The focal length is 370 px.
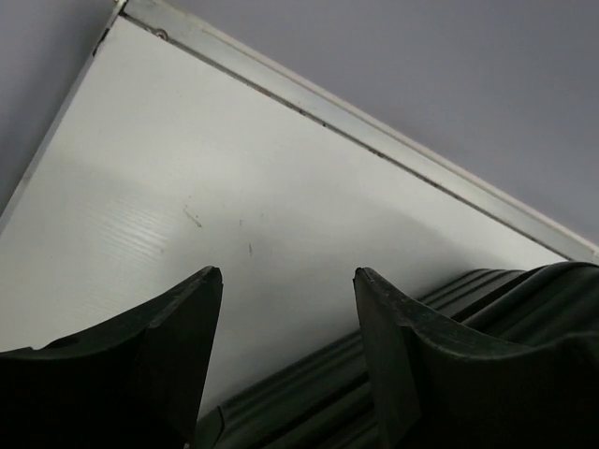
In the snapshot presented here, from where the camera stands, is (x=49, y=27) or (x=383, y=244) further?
(x=383, y=244)

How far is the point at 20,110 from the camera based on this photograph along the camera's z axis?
0.893 feet

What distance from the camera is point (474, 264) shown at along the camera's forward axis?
0.405m

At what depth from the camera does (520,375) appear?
0.134ft

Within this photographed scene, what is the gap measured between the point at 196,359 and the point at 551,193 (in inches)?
16.35

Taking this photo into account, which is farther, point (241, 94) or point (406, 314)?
point (241, 94)

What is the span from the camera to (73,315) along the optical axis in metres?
0.295

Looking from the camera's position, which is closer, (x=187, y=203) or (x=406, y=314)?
(x=406, y=314)

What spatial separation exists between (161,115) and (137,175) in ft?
0.189

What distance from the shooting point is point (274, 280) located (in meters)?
0.341

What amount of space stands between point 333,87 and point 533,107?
16.8 centimetres

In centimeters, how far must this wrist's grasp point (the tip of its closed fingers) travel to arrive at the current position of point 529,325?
16.8

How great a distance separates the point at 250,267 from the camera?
0.336 meters

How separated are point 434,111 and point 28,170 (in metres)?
0.349

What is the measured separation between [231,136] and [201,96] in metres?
0.044

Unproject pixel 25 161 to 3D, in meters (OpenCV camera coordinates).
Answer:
(-0.228, -0.053, 0.295)

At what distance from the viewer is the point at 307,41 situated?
0.986 ft

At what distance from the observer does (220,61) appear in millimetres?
334

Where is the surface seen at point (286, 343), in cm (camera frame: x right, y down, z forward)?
(-1.6, 11.0, 34.2)

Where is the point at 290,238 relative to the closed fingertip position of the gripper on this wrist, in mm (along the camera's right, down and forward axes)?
(-7, -4, 198)

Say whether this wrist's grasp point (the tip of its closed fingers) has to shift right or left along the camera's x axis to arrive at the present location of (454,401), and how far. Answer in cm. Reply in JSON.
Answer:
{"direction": "right", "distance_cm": 2.9}

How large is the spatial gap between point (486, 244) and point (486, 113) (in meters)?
0.165

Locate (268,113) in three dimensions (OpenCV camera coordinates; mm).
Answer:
(-34, -107, 347)

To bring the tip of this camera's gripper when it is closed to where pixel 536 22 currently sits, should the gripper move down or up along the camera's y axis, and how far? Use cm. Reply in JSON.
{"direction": "up", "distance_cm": 14.0}

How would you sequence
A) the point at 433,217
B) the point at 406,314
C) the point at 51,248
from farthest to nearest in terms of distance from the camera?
1. the point at 433,217
2. the point at 51,248
3. the point at 406,314

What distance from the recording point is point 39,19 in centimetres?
25.1

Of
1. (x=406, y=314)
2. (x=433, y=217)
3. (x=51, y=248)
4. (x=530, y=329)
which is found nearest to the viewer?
(x=406, y=314)
